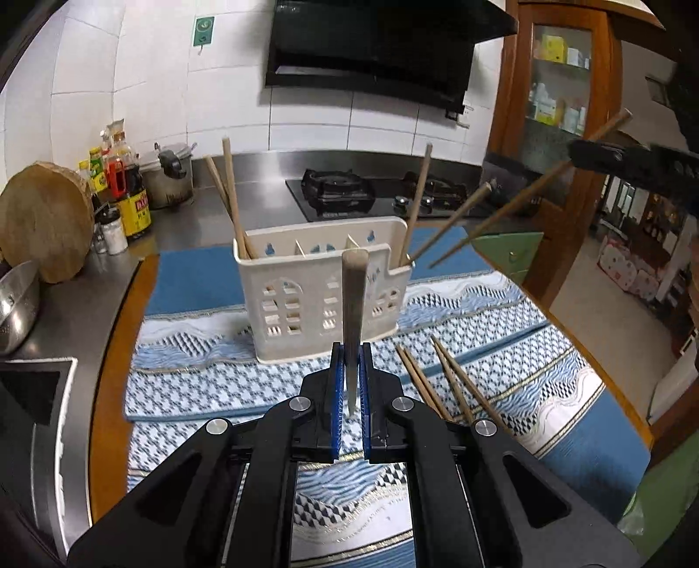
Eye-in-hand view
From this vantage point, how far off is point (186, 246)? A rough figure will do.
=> ~534mm.
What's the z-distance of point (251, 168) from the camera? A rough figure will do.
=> ~928mm.
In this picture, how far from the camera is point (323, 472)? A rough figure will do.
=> ~207mm.
